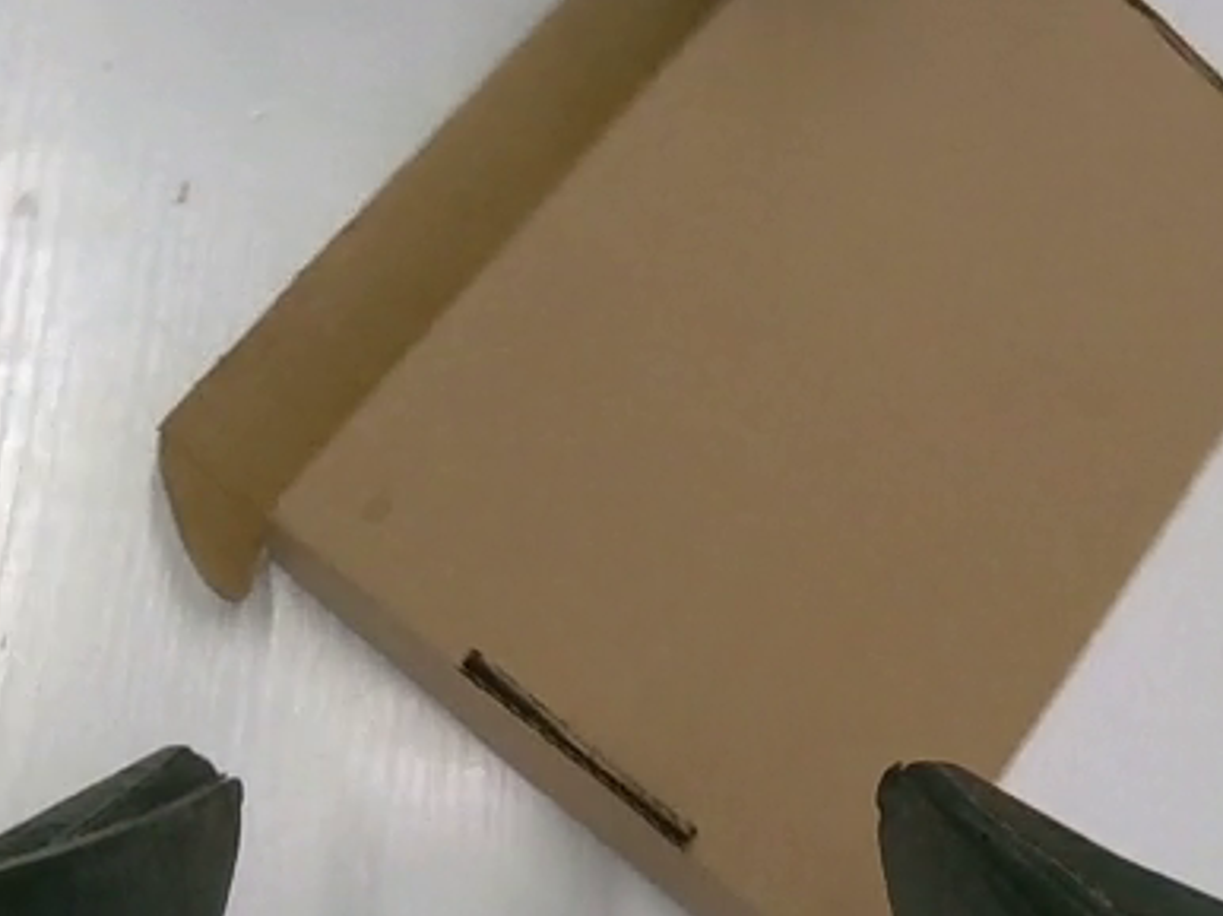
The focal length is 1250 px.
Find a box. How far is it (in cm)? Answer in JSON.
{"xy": [768, 375], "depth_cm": 22.4}
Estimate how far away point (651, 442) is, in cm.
21.8
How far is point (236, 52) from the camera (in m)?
0.24
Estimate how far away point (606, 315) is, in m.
0.22
